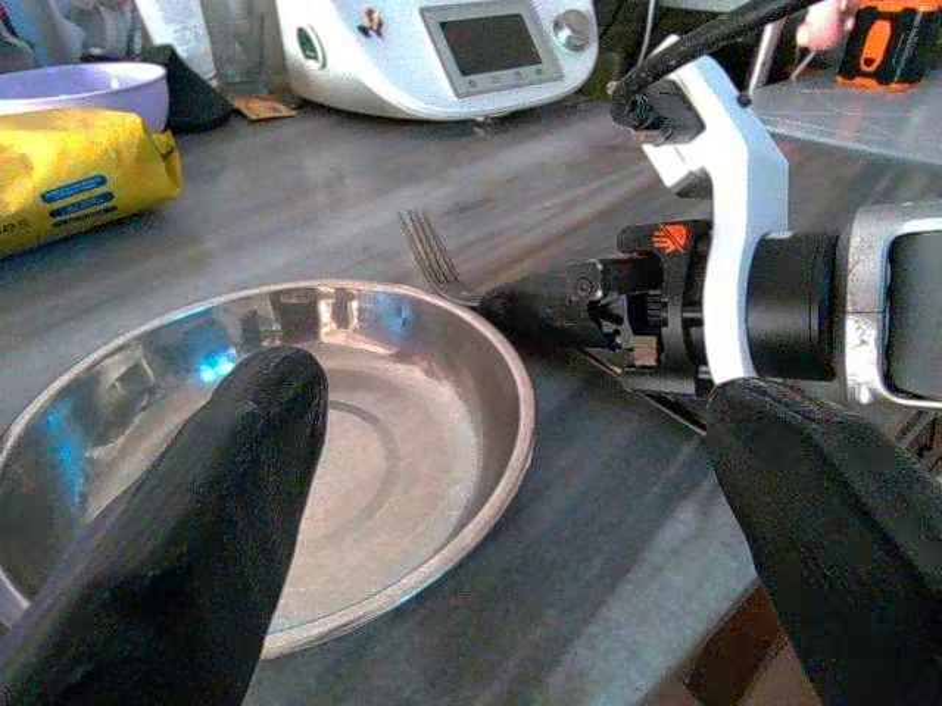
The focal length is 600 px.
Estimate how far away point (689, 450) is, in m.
0.208
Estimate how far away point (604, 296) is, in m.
0.193
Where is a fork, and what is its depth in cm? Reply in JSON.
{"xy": [430, 253], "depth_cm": 33.5}
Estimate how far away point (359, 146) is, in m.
0.502
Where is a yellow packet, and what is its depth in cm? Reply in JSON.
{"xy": [80, 168], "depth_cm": 32.1}
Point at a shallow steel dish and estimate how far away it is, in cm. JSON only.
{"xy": [430, 422], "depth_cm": 21.1}
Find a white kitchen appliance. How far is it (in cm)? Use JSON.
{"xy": [443, 59], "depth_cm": 49.8}
